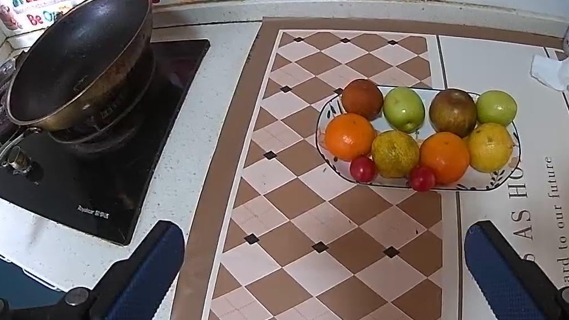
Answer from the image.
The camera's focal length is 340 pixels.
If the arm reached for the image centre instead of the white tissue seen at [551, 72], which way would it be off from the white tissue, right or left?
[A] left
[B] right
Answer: [A] left
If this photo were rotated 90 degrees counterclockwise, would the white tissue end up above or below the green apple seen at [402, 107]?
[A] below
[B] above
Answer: [B] above
